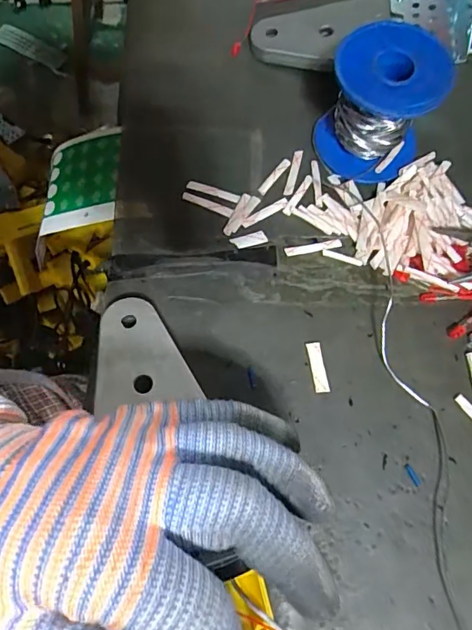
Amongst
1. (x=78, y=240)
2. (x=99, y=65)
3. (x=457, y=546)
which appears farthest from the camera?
(x=99, y=65)

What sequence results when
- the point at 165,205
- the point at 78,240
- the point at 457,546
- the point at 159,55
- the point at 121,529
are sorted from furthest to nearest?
the point at 78,240 > the point at 159,55 > the point at 165,205 > the point at 457,546 > the point at 121,529

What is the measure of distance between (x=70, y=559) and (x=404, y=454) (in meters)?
0.18

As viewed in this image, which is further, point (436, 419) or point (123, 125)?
point (123, 125)

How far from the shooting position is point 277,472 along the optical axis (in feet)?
0.54

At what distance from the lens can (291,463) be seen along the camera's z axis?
6.62 inches

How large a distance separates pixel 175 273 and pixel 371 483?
154mm

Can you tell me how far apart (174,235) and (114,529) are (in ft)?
0.61

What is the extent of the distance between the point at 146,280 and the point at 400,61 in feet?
0.60

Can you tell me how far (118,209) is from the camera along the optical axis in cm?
29.2

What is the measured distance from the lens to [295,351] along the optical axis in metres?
0.26

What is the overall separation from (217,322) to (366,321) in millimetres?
84

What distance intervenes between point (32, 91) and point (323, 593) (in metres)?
1.53

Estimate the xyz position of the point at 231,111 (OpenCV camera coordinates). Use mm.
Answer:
(-3, -134, 313)

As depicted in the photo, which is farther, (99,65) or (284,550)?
(99,65)

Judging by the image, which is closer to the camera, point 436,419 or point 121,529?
point 121,529

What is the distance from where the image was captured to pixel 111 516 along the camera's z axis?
0.13 m

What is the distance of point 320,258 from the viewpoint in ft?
0.93

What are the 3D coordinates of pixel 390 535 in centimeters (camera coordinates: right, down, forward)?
(7.5, 10.7, 23.1)

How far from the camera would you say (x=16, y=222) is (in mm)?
849

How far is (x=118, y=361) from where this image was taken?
24.0 centimetres

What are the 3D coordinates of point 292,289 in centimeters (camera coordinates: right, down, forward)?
(3.3, -1.4, 27.1)

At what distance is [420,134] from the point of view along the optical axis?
1.038 feet
